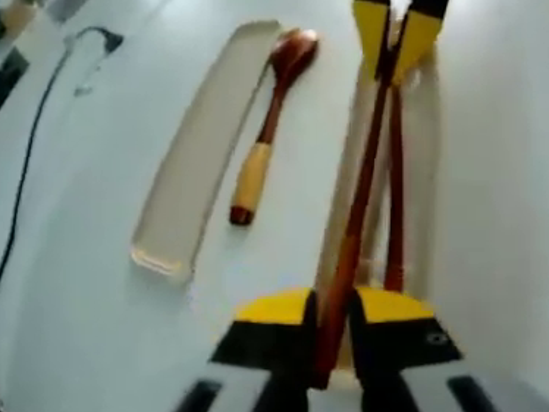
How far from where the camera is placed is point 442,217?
0.15 metres

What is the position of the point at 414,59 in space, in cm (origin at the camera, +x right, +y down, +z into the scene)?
(7.6, -8.1, 14.3)

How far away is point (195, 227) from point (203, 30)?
24.2 cm

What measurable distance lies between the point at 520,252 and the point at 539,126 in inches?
3.58

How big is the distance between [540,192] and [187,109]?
0.889 feet

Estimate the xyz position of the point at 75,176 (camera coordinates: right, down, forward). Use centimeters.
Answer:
(-21.3, -1.9, 27.6)

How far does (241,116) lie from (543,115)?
223 mm

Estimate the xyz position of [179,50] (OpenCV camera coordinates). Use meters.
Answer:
(-0.114, -0.167, 0.304)

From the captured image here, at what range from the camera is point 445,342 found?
0.07 metres

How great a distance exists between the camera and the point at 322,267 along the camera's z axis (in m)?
0.16

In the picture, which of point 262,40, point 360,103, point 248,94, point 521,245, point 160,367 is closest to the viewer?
point 521,245

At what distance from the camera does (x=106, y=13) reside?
1.680 ft

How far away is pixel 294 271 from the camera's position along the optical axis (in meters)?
0.17

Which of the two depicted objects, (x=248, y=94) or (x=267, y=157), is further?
(x=248, y=94)

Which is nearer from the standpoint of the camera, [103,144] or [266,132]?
[266,132]

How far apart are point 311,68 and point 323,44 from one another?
3.1 centimetres

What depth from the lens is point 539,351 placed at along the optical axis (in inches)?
3.96

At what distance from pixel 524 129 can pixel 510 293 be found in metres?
0.11

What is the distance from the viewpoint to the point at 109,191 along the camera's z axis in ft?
0.80

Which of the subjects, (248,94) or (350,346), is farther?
(248,94)

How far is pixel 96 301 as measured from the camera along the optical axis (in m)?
0.20

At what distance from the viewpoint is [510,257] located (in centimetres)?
12.6

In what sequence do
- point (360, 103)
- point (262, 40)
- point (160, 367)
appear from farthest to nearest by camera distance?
point (262, 40) → point (360, 103) → point (160, 367)
